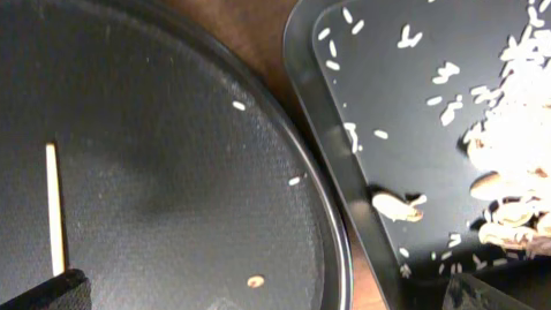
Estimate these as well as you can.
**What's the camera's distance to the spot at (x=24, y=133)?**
approximately 22.5 centimetres

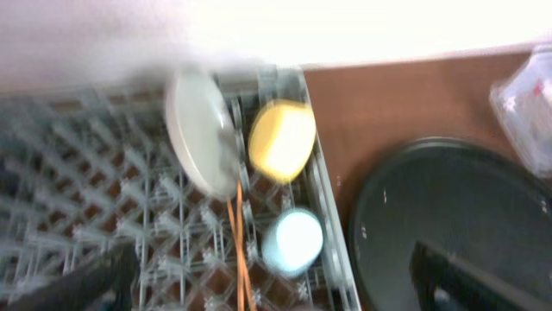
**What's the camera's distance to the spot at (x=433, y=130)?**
approximately 51.9 centimetres

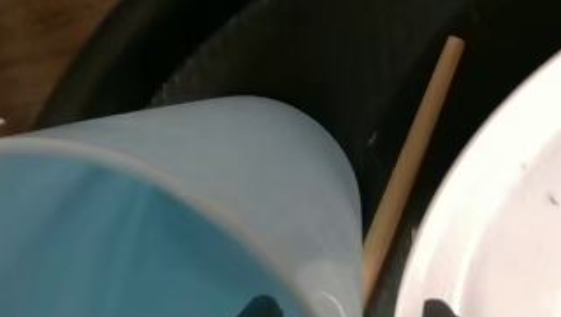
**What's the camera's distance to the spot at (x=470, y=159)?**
approximately 11.7 centimetres

